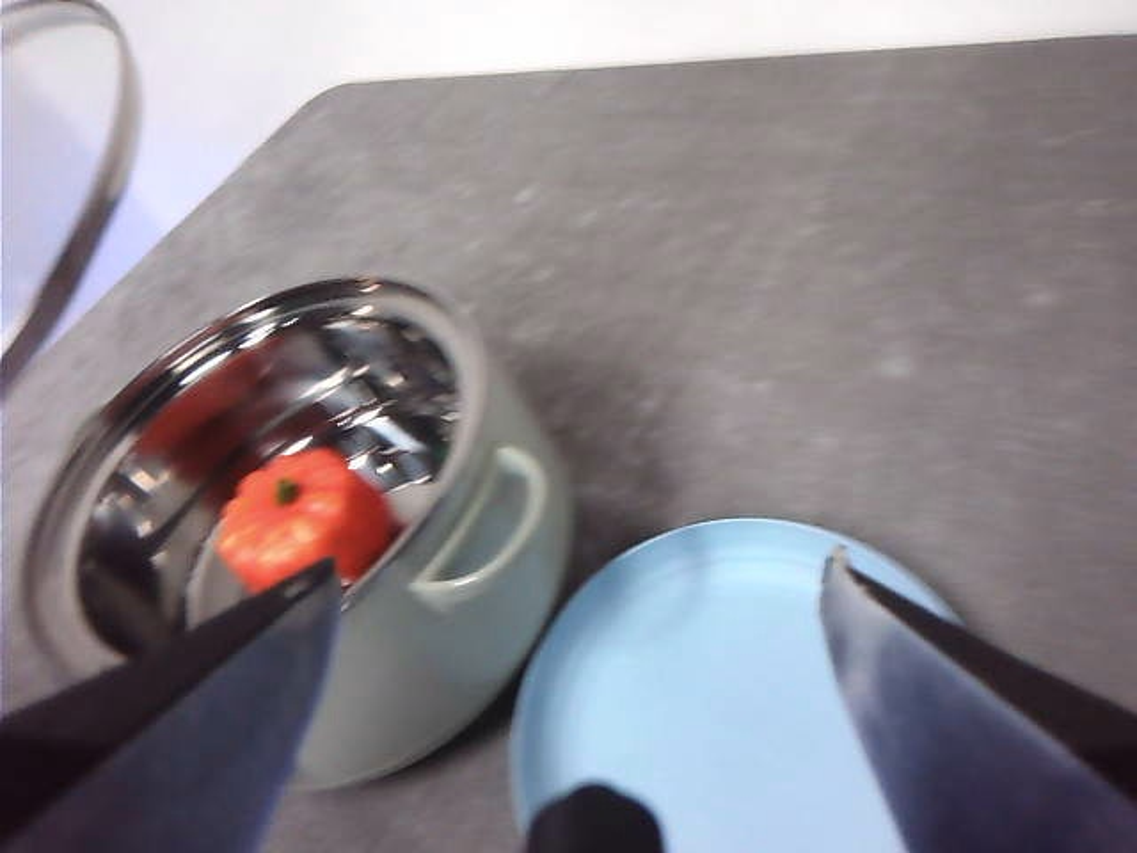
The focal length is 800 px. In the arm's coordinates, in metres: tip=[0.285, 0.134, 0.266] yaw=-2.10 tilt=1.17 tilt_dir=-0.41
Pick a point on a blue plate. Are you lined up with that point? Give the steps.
Blue plate: at (681, 688)
Where the gripper would land, going straight down: below the image
Error right in the image ≈ -0.017 m
Error up in the image ≈ 0.100 m
Image right, in the arm's axes = (cos(yaw), sin(yaw)) = (cos(-2.10), sin(-2.10)) = (-0.505, -0.863)
Image up, in the arm's axes = (-sin(yaw), cos(yaw)) = (0.863, -0.505)
Move = error right * image right + error up * image up = -0.017 * (-0.505, -0.863) + 0.100 * (0.863, -0.505) = (0.095, -0.036) m
New position = tip + move = (0.285, 0.134) + (0.095, -0.036) = (0.380, 0.098) m
Distance to move = sqrt(0.095^2 + (-0.036)^2) = 0.102 m
Lined up (within 0.02 m)? 0.102 >= 0.02, so no
